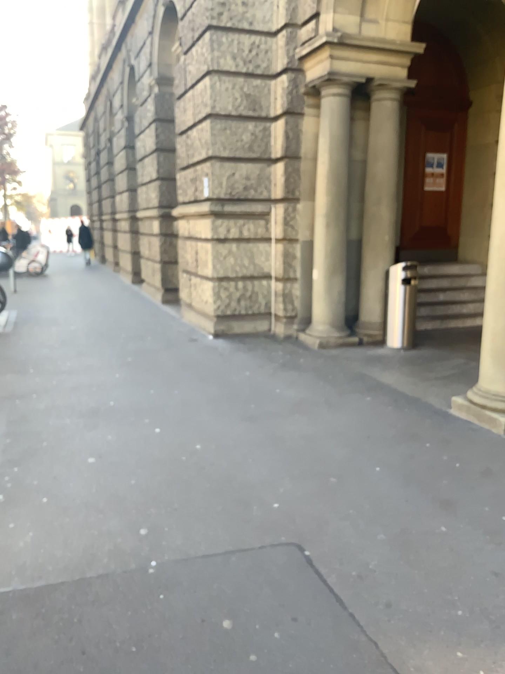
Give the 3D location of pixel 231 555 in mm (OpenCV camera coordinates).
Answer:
(-93, 1053, 2641)

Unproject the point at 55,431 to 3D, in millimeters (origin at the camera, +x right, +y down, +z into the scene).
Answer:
(-1414, 736, 4082)

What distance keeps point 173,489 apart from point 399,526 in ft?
4.14

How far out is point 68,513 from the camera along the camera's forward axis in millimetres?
2975

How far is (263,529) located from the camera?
9.40 feet

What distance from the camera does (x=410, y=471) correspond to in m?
3.51

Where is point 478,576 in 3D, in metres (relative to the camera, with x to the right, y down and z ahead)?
(1.01, 1.09, 2.51)

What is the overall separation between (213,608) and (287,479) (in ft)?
3.99

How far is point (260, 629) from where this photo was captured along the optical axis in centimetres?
217

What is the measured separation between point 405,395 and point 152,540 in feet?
9.37

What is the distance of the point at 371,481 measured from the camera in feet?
11.1

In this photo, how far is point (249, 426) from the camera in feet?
14.0

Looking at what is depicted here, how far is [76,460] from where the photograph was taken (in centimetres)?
361

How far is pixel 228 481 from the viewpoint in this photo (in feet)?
11.1

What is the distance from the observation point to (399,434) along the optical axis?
161 inches

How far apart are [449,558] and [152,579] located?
136 centimetres

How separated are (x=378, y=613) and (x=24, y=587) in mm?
1476
